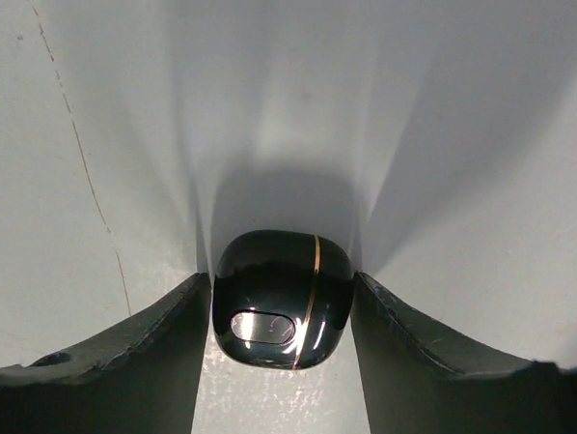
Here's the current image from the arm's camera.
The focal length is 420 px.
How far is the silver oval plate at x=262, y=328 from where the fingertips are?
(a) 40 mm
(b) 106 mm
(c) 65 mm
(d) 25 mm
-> d
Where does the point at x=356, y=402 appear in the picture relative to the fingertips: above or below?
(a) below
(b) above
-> a
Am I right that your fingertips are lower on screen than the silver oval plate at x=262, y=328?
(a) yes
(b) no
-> b
